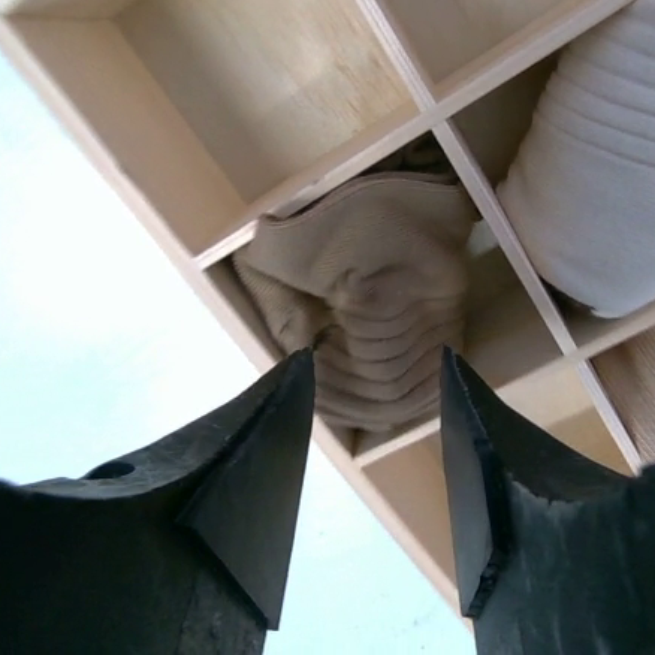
Prompt: What distance is the tan-brown sock seen at 355,287 from the robot's fingertips (cm)? Roughly is fine.
Response: approx. 2 cm

Prompt: How far are the pincers' tips from the wooden box seen at 87,102 (cm)? Roughly is fine.
Response: approx. 10 cm

